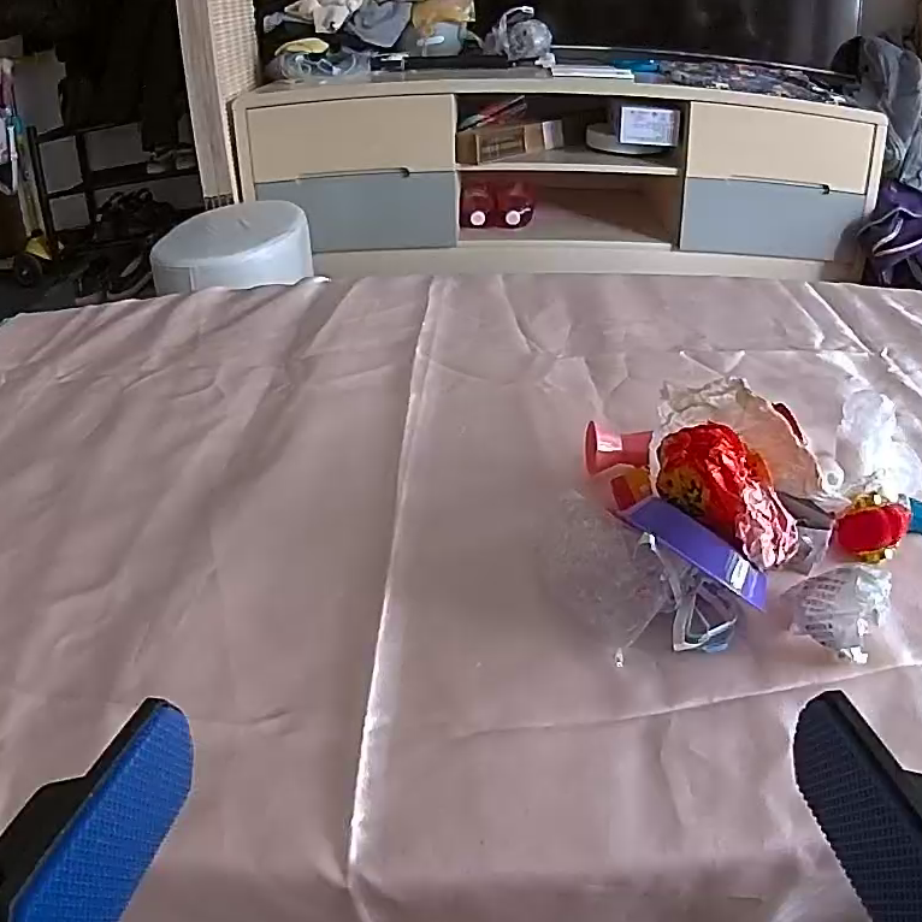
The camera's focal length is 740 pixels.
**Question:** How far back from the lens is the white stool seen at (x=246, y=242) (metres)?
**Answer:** The white stool seen at (x=246, y=242) lies at roughly 1.233 m from the camera.

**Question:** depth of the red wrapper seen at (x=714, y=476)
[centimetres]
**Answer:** The red wrapper seen at (x=714, y=476) lies at roughly 27.7 cm from the camera.

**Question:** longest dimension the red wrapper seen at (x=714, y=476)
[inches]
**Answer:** The true length of the red wrapper seen at (x=714, y=476), not its pixel size, is 2.6 in.

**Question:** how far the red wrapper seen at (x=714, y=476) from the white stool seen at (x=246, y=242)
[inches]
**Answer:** The 3D distance between the red wrapper seen at (x=714, y=476) and the white stool seen at (x=246, y=242) comes to 46.7 in.

